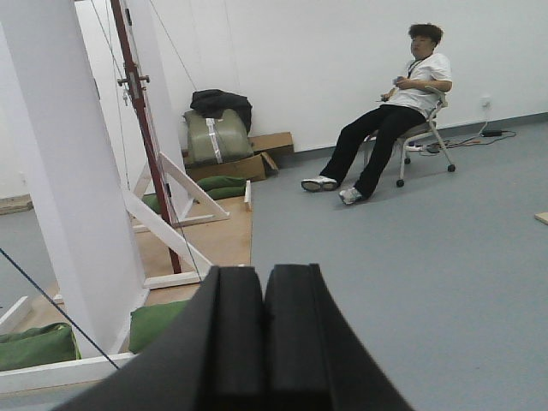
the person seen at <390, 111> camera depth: 3.19 m
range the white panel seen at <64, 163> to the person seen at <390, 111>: 2.40 m
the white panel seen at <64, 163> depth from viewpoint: 1.53 m
